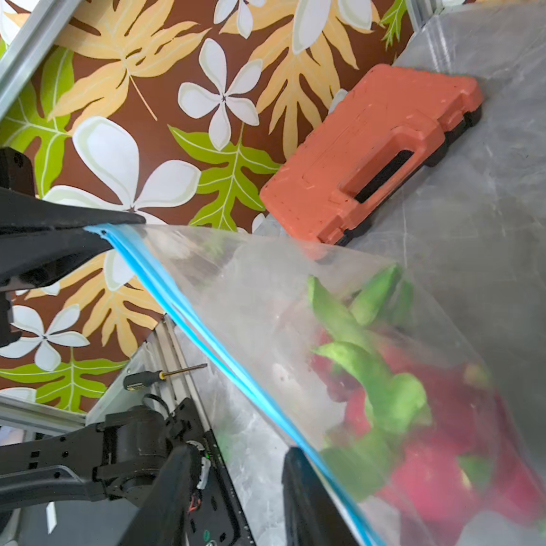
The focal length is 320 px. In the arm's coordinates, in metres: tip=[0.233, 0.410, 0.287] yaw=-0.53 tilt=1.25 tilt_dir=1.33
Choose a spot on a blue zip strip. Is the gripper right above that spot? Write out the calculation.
Blue zip strip: at (123, 237)
Where the gripper would land: (449, 527)
Gap right in the image ≈ -0.026 m
Gap up in the image ≈ 0.075 m
Image right, in the arm's axes = (cos(yaw), sin(yaw)) = (cos(-0.53), sin(-0.53)) = (0.863, -0.506)
Image up, in the arm's axes = (-sin(yaw), cos(yaw)) = (0.506, 0.863)
Move = gap right × image right + gap up × image up = -0.026 × (0.863, -0.506) + 0.075 × (0.506, 0.863) = (0.016, 0.078) m
Goal = tip + move = (0.233, 0.410) + (0.016, 0.078) = (0.249, 0.488) m
Length of the move = √(0.016² + 0.078²) = 0.080 m
Lined up (within 0.02 m)? 0.080 ≥ 0.02, so no
